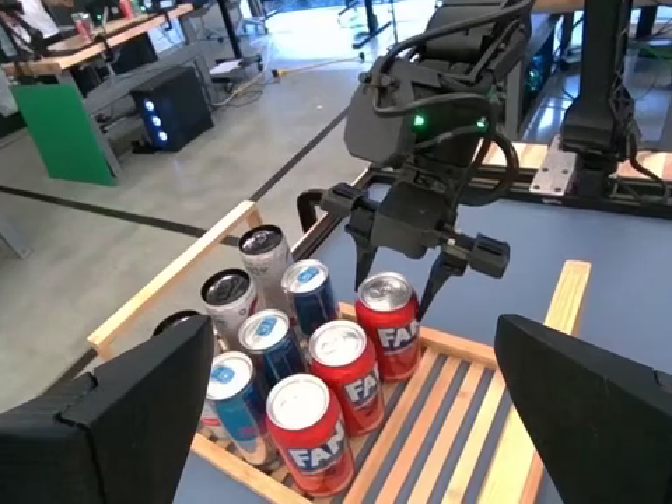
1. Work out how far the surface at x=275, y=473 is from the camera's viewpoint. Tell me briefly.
Around 47.0 centimetres.
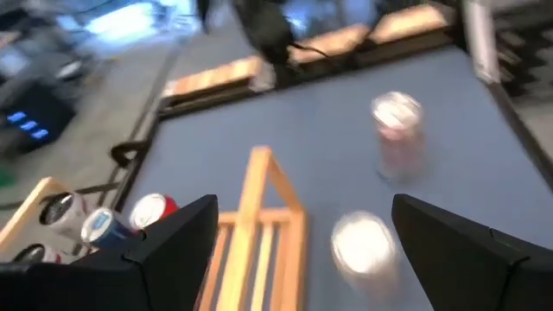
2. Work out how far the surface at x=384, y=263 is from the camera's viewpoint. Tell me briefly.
Around 25.3 centimetres.
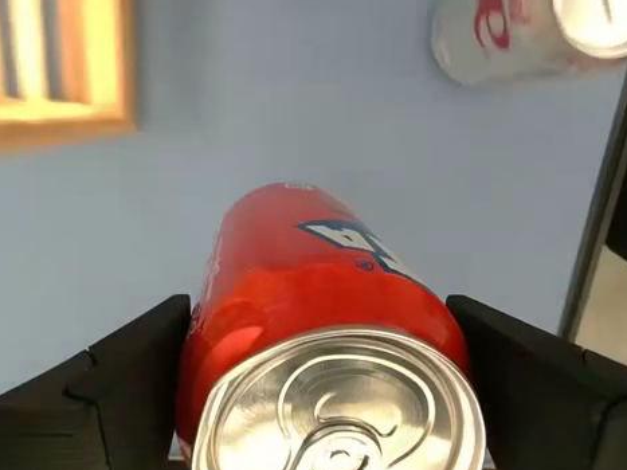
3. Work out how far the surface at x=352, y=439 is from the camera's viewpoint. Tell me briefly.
Around 7.8 centimetres.
